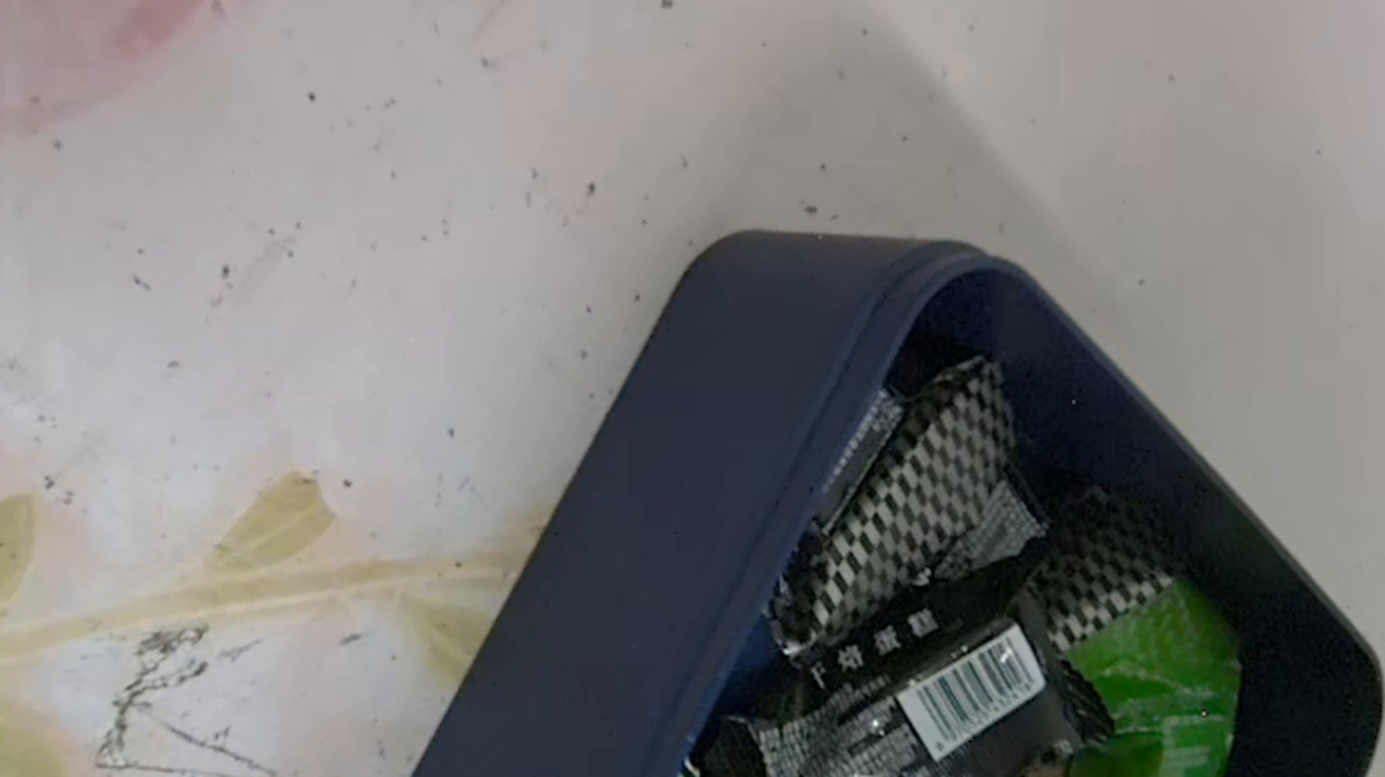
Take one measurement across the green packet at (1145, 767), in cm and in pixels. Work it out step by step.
Real size ≈ 3.7 cm
Opposite edges: (1072, 767), (1224, 767)
Size in pixels = 1224 - 1072 = 152 px
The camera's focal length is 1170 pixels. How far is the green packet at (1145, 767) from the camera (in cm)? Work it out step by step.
Depth = focal length × real size / size in pixels = 1170 × 3.7 / 152 = 28.5 cm
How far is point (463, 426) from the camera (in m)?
0.209
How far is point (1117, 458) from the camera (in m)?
0.240
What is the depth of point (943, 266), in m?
0.181
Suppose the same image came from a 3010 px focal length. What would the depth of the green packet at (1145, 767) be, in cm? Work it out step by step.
Depth = focal length × real size / size in pixels = 3010 × 3.7 / 152 = 73.3 cm
